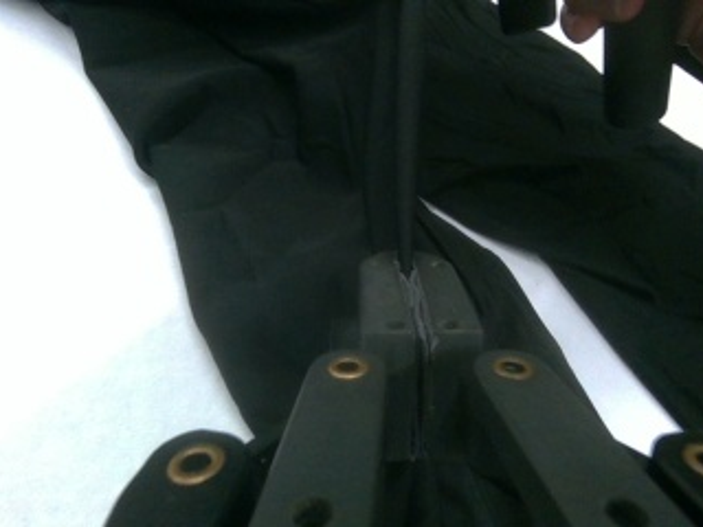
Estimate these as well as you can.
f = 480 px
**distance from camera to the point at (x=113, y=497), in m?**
~0.12 m

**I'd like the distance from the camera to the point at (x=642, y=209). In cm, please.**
~22 cm

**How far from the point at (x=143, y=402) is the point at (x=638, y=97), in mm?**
~202 mm

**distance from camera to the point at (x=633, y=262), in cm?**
~21 cm

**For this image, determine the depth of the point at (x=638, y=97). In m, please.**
~0.18 m

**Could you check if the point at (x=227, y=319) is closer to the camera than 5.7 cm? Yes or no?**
no

